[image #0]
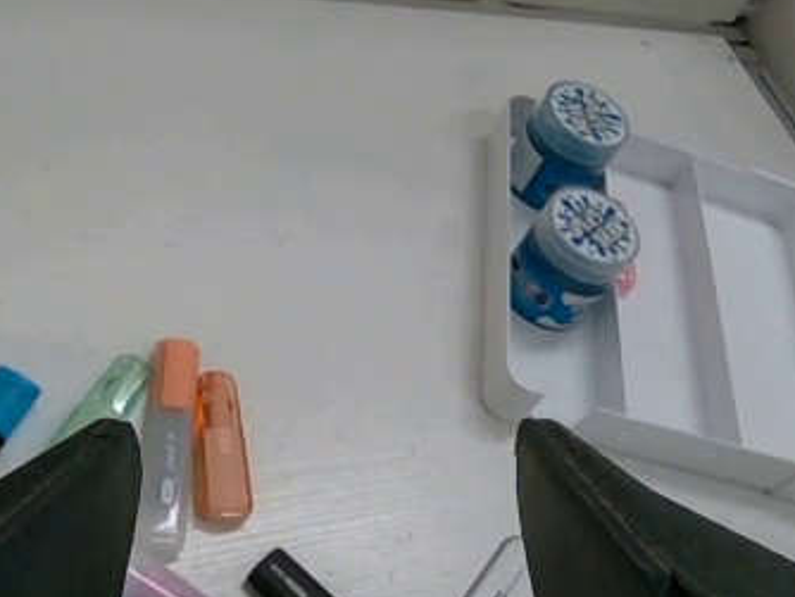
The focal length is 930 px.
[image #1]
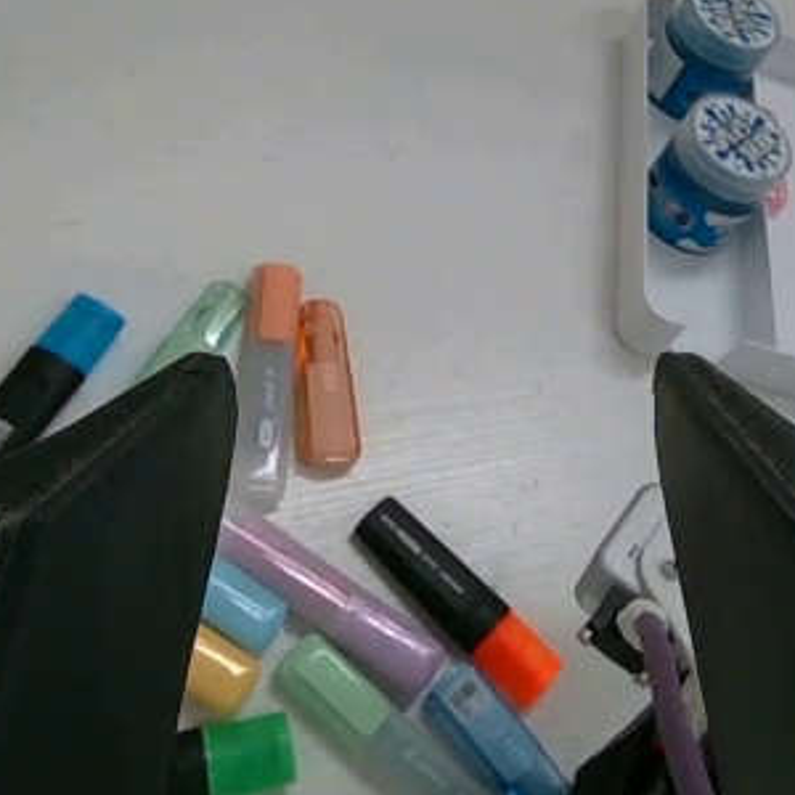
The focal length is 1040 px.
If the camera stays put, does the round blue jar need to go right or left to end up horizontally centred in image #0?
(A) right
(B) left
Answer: (B) left
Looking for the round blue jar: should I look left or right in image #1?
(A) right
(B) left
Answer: (A) right
